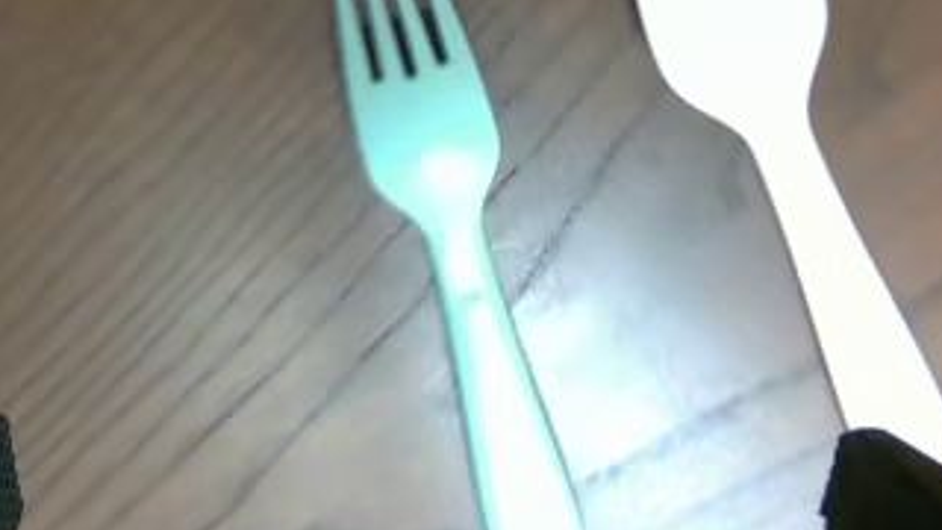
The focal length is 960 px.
(1) As the camera sees it, on which side, left or right, is the white handle at (887, 393) free to be touched without a sideways swipe also catching the white fork at (410, 72)?
Solution: Right.
(2) Which side of the white fork at (410, 72), left or right as the camera sees it, would you poke so that it slides closer to the white handle at (887, 393)?
Solution: Left.
